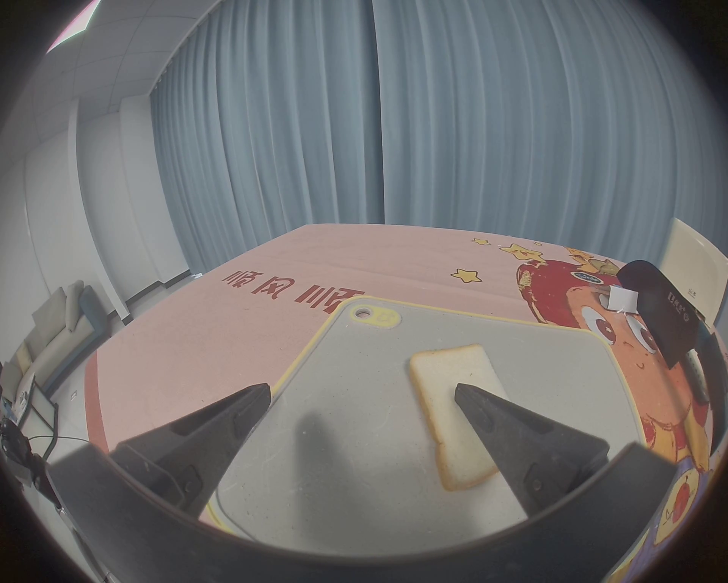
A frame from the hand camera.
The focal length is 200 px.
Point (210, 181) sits 50.7 in from the camera.
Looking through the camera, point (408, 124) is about 26.7 in away.
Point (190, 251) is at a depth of 82.7 in.
